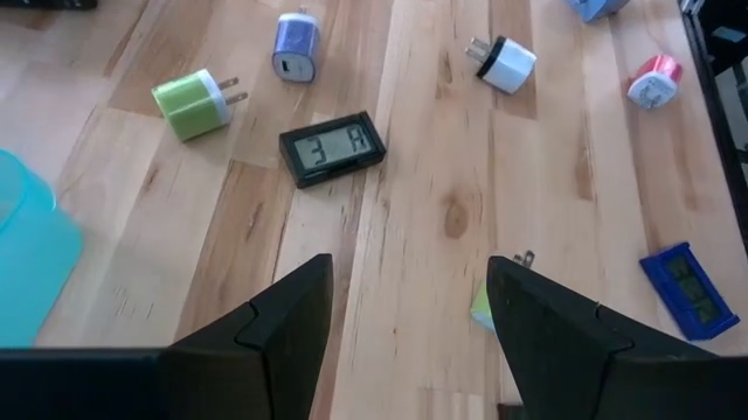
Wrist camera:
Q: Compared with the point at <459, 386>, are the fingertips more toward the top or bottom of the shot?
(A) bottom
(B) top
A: B
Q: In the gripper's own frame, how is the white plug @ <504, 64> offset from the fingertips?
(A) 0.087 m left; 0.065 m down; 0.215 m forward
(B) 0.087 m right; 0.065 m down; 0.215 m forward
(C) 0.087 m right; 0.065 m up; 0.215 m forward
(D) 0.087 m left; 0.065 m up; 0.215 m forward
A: C
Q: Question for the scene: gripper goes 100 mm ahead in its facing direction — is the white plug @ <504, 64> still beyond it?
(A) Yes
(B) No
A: A
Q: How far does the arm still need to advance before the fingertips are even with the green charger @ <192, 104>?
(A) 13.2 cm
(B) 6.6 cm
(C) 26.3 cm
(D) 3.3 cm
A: A
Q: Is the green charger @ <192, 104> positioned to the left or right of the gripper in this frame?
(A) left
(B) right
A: A
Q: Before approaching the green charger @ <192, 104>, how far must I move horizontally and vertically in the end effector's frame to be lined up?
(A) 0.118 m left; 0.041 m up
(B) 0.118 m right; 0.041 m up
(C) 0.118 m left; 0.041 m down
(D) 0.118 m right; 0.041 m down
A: A
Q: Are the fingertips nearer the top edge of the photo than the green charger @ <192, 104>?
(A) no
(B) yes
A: A
